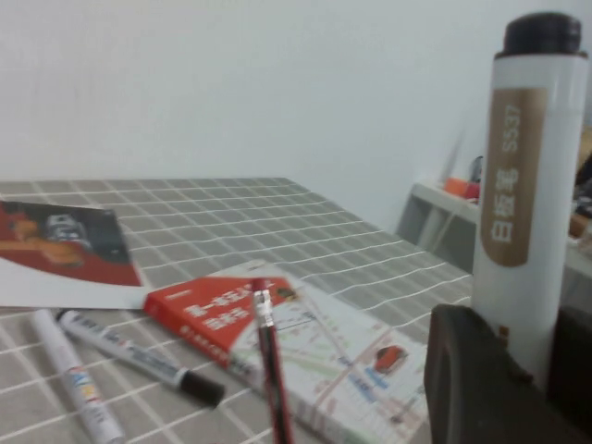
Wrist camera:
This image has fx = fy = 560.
From the viewpoint of this photo, the surface at 222,125 is 0.85 m away.
Relative to the camera, the surface at 199,93 sits at a depth of 0.79 m.
The surface at 247,117 and the surface at 203,146 are 0.09 m apart.
Straight-line distance, the surface at 199,93 to the surface at 222,125: 0.07 m.
